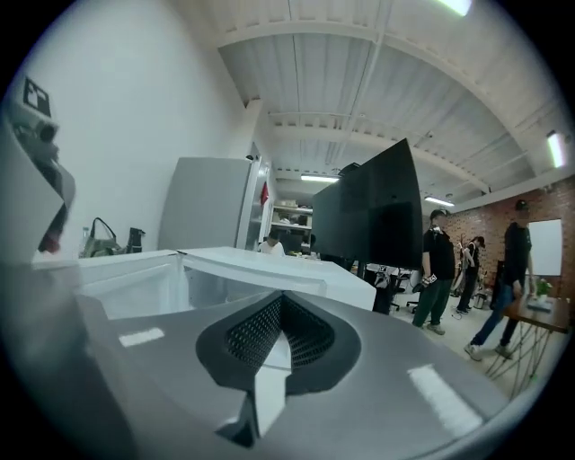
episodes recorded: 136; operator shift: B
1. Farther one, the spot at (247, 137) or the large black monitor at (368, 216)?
spot at (247, 137)
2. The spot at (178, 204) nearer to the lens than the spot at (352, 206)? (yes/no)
Yes
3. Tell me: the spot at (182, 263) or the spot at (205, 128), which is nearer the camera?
spot at (182, 263)
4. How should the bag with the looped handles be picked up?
Grip both looped handles together from above and lift it straight up so that nothing tips out.
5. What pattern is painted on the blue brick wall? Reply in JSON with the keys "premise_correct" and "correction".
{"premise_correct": false, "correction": "The brick wall is reddish-brown, not blue, and no painted pattern can be seen on it."}
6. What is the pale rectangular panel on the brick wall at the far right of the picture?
It looks like a whiteboard.
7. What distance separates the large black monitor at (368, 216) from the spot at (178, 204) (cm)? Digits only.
123.2
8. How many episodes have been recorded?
136 episodes have been recorded.
